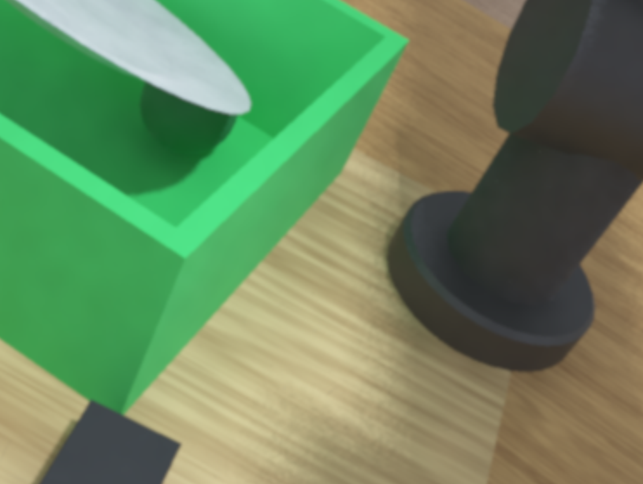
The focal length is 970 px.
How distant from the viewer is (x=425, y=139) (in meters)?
0.809

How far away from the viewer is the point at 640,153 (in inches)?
21.27

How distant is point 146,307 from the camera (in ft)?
1.447

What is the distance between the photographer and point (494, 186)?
0.605 m

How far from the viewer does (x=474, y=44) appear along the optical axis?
0.982 m

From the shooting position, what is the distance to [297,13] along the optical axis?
25.99 inches

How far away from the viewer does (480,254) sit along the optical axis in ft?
2.034

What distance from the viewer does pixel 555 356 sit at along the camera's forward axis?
2.080 ft
